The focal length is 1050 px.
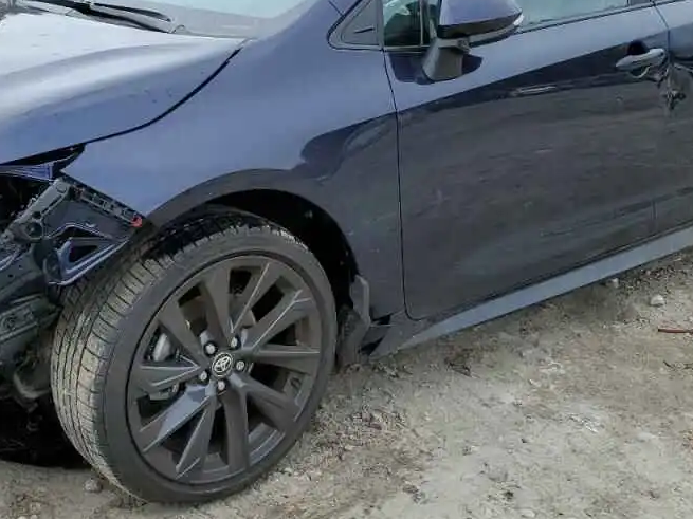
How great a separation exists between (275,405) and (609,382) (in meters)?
1.33

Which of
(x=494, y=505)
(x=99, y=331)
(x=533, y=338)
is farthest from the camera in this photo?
(x=533, y=338)

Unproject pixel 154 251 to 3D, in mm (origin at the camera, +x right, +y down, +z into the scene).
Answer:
(-469, -21, 2554)

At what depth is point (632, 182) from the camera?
12.0ft

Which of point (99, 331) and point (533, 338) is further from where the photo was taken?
point (533, 338)

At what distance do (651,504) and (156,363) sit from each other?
1416 mm

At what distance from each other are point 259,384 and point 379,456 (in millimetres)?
497

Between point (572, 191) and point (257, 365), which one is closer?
point (257, 365)

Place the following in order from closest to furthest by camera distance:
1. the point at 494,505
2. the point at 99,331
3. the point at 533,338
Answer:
the point at 99,331
the point at 494,505
the point at 533,338

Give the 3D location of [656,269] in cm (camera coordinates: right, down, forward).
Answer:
(136, 4, 466)

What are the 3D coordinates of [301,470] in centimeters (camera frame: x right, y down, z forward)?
(-13, 60, 303)

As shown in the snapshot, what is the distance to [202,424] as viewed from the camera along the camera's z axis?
8.97ft

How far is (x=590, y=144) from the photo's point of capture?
346cm

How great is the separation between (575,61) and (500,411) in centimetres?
115

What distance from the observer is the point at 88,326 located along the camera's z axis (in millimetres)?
2497

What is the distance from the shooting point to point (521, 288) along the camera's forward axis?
11.3 feet

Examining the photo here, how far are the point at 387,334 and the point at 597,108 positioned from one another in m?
1.06

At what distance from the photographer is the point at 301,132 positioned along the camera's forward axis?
8.91 feet

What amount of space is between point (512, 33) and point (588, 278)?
0.95 m

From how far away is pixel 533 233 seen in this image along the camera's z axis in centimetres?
338

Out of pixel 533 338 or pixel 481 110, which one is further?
pixel 533 338

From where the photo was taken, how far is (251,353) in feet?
9.11

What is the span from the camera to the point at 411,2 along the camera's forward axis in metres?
2.99
